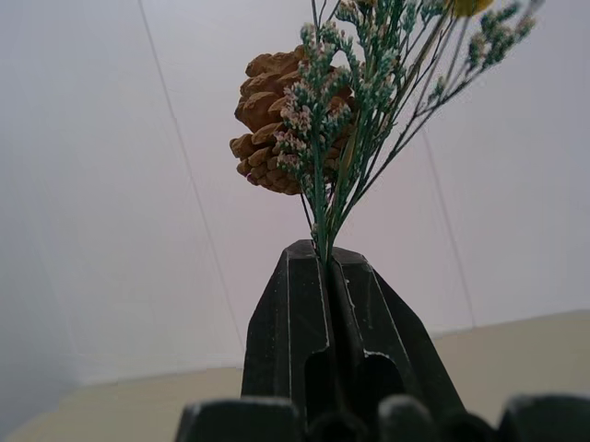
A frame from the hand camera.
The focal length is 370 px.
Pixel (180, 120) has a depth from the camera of 0.675 m.
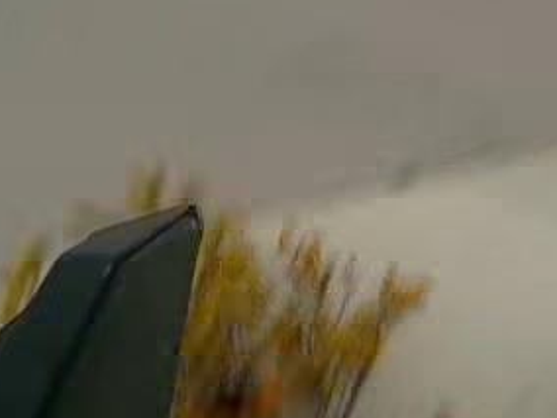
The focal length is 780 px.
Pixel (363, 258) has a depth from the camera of 0.361 m.
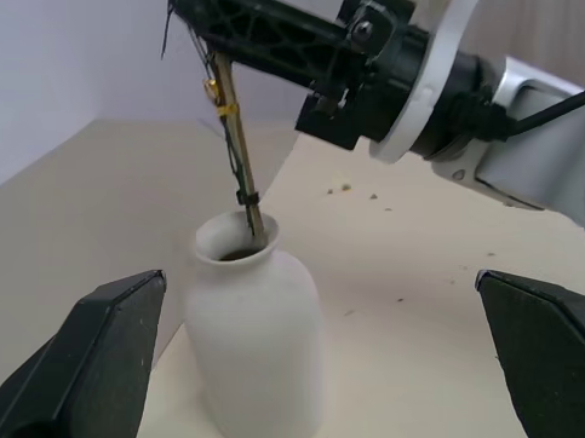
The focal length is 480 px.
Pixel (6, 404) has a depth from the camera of 0.058 m.
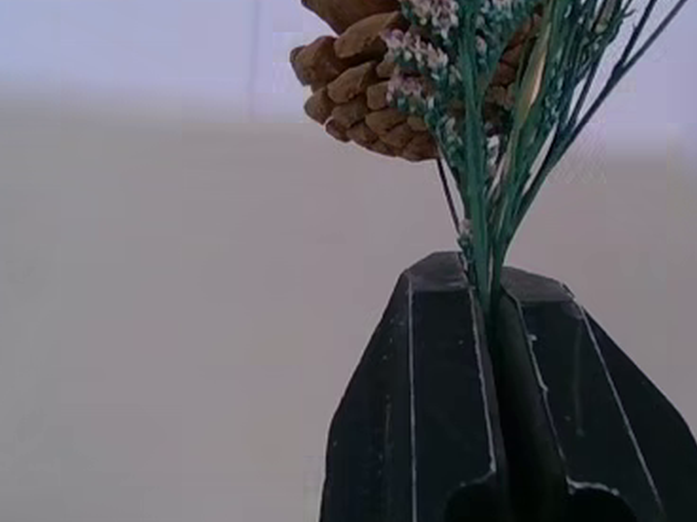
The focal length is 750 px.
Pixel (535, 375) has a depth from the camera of 0.070 m.
